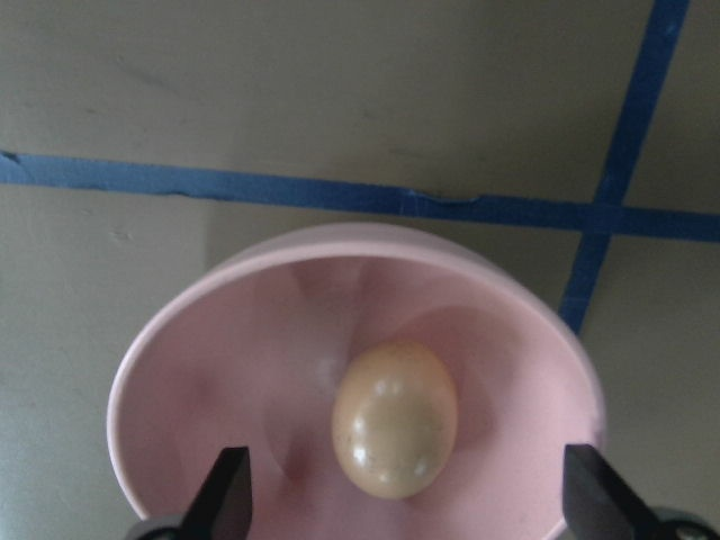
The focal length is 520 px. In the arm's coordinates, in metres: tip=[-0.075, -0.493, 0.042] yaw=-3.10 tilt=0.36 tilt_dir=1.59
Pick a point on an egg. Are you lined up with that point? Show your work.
Egg: pixel (396, 402)
Where the gripper would land: (401, 441)
Offset right in the image ≈ -0.002 m
Offset up in the image ≈ 0.011 m
Image right, in the arm's axes = (cos(yaw), sin(yaw)) = (cos(-3.10), sin(-3.10)) = (-0.999, -0.042)
Image up, in the arm's axes = (-sin(yaw), cos(yaw)) = (0.042, -0.999)
Move = offset right × image right + offset up × image up = -0.002 × (-0.999, -0.042) + 0.011 × (0.042, -0.999) = (0.002, -0.011) m
New position = tip + move = (-0.075, -0.493) + (0.002, -0.011) = (-0.073, -0.504) m
Length of the move = √(0.002² + (-0.011)²) = 0.011 m
Lined up (within 0.02 m)? 0.011 < 0.02, so yes
